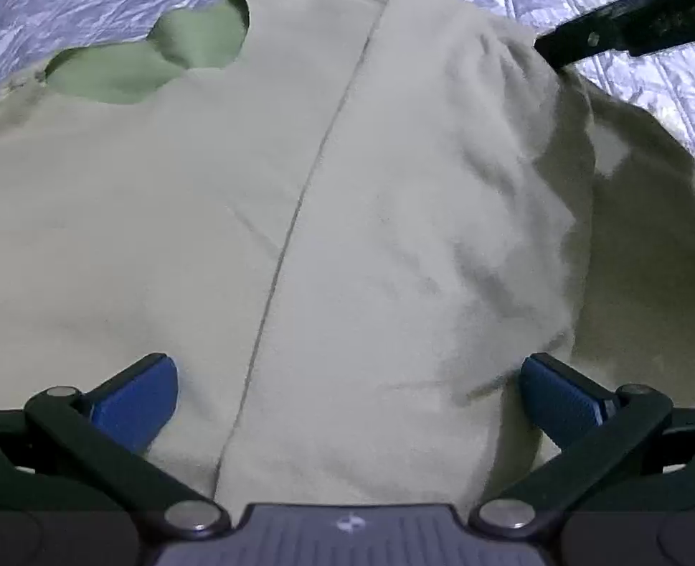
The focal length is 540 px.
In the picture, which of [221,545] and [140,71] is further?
[140,71]

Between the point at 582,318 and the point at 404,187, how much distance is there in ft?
0.271

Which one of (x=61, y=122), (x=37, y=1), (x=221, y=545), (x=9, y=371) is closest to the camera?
(x=221, y=545)

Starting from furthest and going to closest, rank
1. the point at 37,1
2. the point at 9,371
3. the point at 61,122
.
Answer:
the point at 37,1
the point at 61,122
the point at 9,371

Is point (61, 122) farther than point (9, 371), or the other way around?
point (61, 122)

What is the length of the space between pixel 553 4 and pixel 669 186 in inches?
7.98

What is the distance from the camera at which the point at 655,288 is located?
0.608 ft

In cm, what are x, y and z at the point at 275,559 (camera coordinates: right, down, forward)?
(-0.8, 3.2, 5.7)

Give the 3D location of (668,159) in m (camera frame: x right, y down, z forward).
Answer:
(0.157, -0.058, 0.226)

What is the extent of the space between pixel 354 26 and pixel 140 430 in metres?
0.240

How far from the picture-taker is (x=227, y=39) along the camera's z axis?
26.5 centimetres

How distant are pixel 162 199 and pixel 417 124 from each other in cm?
11.2

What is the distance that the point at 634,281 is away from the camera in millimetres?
187

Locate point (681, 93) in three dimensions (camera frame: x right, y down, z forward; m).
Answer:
(0.217, -0.120, 0.288)

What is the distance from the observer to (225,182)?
0.201m

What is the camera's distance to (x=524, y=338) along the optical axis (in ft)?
0.558

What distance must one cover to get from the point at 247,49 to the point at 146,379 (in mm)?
194

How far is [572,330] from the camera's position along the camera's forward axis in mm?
173

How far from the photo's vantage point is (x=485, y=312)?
0.175m

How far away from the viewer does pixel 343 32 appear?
0.271 meters

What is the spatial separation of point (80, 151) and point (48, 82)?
6.9 centimetres

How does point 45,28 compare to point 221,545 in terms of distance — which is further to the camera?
point 45,28

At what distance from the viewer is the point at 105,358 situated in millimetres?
157
